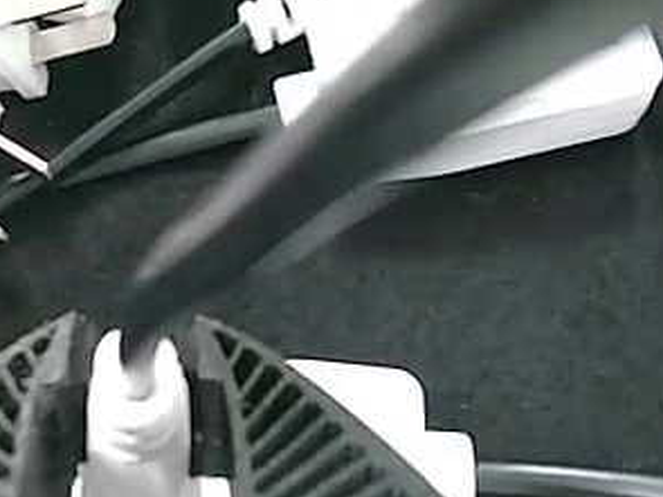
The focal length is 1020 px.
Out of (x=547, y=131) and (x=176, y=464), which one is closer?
(x=176, y=464)

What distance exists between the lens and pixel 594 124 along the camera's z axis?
0.161m

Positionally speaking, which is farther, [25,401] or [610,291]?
[610,291]

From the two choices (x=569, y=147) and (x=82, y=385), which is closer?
(x=82, y=385)

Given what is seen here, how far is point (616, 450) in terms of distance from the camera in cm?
15.9

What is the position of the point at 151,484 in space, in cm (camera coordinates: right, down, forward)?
(-2.2, 2.8, 12.2)

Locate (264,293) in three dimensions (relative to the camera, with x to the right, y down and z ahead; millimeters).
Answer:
(-11, 7, 165)

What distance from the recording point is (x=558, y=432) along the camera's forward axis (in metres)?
0.160

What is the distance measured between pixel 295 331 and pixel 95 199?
0.041 m

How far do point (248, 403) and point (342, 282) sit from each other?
0.051 m

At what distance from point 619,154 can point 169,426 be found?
0.093 m

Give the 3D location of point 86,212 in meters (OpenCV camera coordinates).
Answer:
(-0.041, -0.006, 0.169)

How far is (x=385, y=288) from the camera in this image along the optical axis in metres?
0.166

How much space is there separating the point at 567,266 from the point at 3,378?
0.092 meters

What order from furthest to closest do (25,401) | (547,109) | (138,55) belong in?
(138,55) > (547,109) > (25,401)

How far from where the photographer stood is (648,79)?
15.5 cm

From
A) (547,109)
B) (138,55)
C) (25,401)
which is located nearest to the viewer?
(25,401)

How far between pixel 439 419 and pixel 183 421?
0.053 metres

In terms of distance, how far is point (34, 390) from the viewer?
113mm

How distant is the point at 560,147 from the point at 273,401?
0.262 ft

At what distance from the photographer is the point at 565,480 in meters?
0.155

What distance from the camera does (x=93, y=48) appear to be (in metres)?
0.177

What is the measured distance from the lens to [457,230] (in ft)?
0.553
